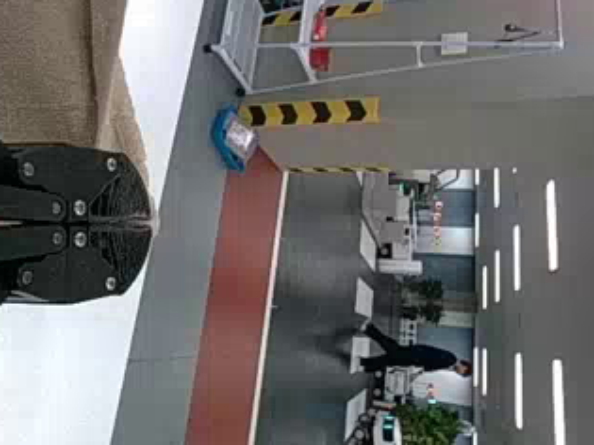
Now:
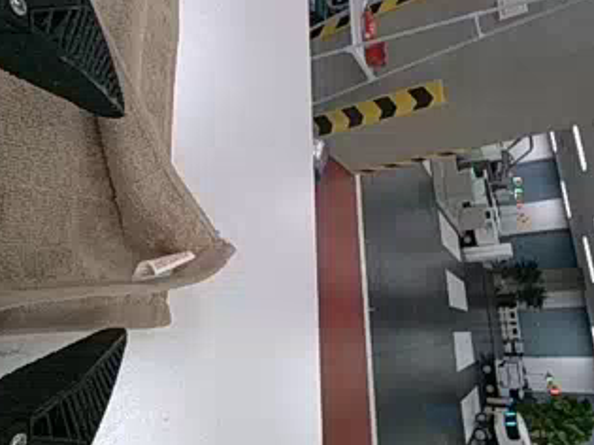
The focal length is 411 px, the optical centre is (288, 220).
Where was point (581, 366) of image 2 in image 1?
[460, 380]
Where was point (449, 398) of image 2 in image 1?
[337, 398]
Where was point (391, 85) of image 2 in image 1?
[330, 92]
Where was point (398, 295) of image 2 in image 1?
[305, 295]
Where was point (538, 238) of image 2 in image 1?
[446, 260]
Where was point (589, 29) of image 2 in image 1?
[512, 83]
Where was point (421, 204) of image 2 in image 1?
[346, 211]
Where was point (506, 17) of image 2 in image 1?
[446, 54]
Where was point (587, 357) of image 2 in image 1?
[466, 373]
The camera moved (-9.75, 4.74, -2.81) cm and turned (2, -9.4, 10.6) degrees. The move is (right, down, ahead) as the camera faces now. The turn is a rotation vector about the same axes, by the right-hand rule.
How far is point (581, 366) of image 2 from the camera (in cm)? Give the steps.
Match in image 1: (460, 380)
Lens distortion: small
Corrected for the turn = (460, 380) rotated by (-2, 9.4, -10.6) degrees = (581, 368)
Parallax in y = 368 - 366 = 2 px, too small to triangulate
Estimated depth ≈ 1247.1 cm
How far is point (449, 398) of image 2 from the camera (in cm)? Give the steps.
Match in image 1: (337, 398)
Lens distortion: small
Corrected for the turn = (337, 398) rotated by (-2, 9.4, -10.6) degrees = (444, 404)
Parallax in y = 404 - 398 = 6 px, too small to triangulate
Estimated depth ≈ 511.2 cm
